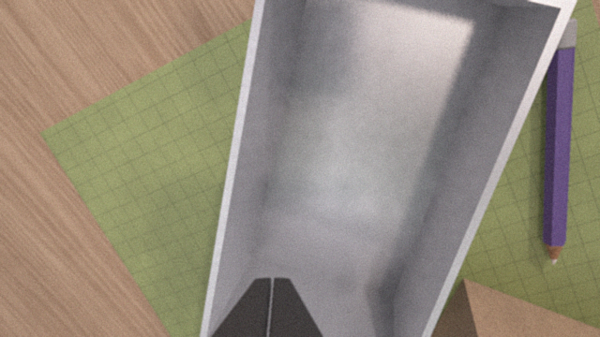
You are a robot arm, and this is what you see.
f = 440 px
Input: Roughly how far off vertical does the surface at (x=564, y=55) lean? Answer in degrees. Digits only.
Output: 89
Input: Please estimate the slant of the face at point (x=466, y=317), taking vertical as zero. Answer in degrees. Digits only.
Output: 0
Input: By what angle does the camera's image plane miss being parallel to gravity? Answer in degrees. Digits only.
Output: 66
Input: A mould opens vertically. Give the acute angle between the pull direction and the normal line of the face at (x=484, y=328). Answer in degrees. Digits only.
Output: 90
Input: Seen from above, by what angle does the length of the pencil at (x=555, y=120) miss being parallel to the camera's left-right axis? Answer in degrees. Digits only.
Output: 81
